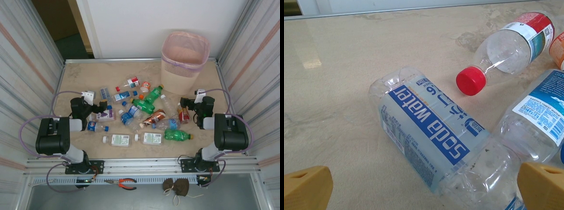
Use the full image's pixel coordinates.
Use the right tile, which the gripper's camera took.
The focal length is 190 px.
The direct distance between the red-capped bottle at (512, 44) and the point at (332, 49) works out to 25 centimeters.
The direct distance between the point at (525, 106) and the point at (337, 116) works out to 18 centimeters.
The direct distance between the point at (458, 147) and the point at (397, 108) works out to 5 centimeters.
